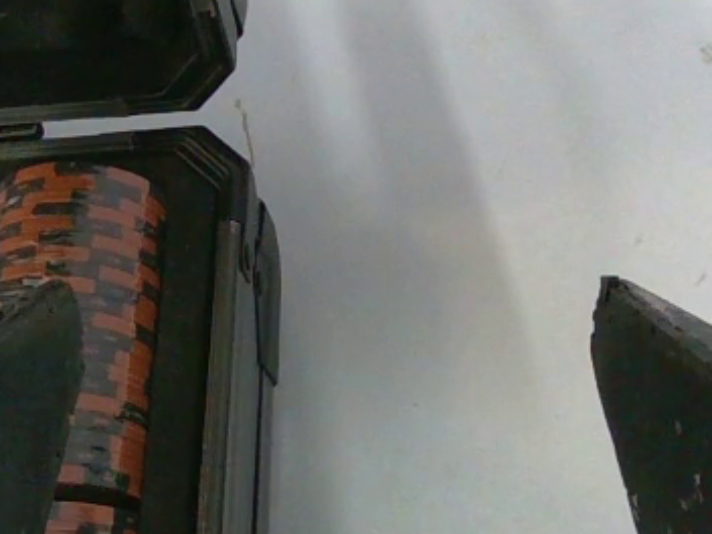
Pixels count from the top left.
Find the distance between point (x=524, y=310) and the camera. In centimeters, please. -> 23.1 cm.
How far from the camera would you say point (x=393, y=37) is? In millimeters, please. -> 273 mm.
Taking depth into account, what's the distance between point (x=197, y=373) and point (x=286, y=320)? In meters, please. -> 0.061 m.
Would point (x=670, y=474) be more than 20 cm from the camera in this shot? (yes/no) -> No.
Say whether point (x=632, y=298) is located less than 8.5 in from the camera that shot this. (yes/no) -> Yes.
